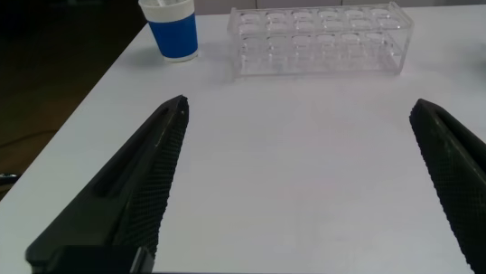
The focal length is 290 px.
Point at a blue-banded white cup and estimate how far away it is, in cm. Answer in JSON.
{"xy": [170, 18], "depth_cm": 40.6}
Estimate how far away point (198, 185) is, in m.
0.28
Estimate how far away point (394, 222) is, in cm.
24.4
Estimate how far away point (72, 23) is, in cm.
260.3
